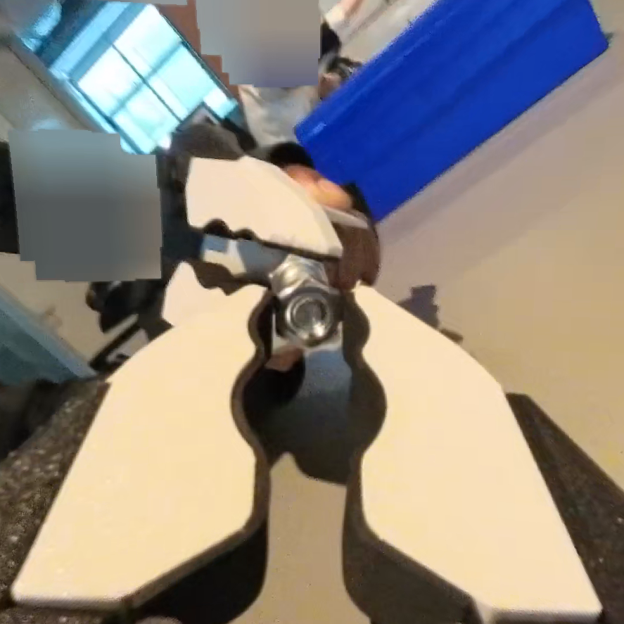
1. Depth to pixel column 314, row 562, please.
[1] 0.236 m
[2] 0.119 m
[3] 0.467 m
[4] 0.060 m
1
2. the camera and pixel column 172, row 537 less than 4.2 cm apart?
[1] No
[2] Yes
1
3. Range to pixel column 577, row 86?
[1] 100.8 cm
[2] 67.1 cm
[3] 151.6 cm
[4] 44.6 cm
4
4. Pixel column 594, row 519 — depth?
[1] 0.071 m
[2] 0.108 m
1
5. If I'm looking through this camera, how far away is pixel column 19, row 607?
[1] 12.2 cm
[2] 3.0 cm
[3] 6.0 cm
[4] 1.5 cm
3
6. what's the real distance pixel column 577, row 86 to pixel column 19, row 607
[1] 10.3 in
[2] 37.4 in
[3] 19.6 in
3
